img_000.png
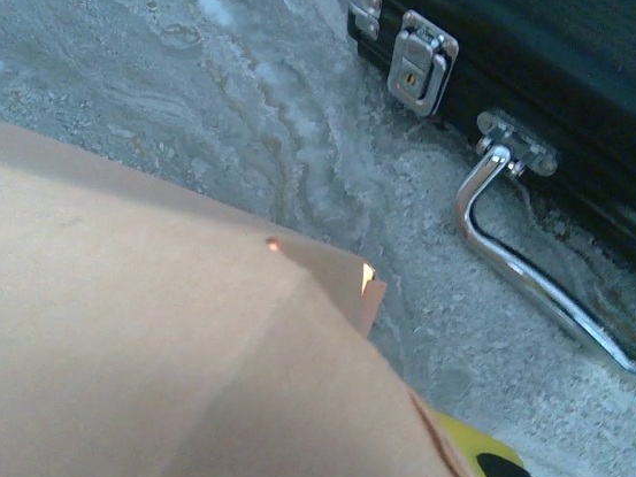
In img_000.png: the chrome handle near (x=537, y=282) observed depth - 6.5 in
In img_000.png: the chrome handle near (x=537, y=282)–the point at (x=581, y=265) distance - 1.1 in
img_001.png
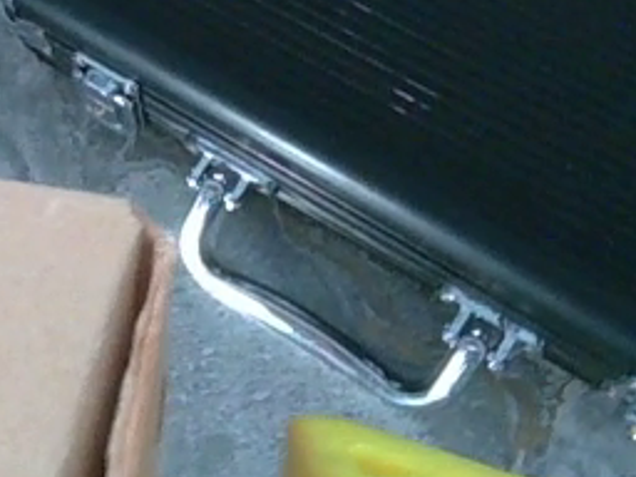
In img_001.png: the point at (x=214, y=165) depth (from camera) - 12.8 in
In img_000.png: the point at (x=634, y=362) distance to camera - 6.0 in
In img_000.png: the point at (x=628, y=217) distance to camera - 6.0 in
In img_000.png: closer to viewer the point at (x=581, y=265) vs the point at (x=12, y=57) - the point at (x=581, y=265)
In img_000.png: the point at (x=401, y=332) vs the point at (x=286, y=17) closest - the point at (x=401, y=332)
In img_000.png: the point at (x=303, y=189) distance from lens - 7.7 in
